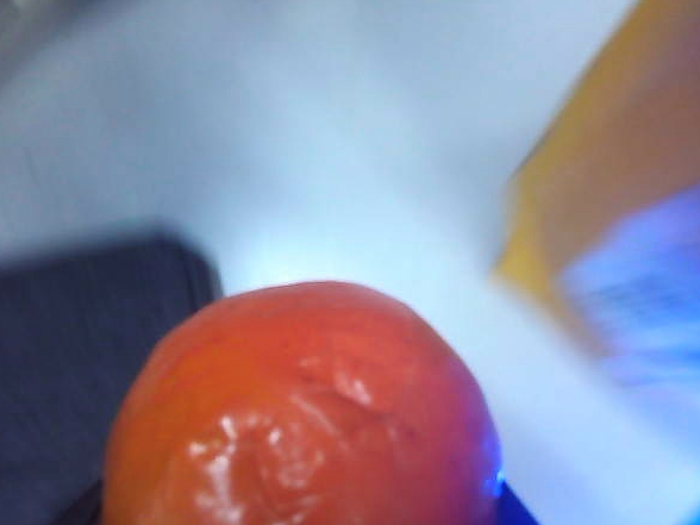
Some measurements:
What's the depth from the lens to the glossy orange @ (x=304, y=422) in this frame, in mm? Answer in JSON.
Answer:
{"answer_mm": 84}
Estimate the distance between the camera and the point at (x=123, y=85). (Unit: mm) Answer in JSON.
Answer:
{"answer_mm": 304}
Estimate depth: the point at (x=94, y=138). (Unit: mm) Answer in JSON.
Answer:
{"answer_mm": 302}
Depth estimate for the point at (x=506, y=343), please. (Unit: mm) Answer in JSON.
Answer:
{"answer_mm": 263}
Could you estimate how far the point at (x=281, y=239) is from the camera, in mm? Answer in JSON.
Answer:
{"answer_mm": 283}
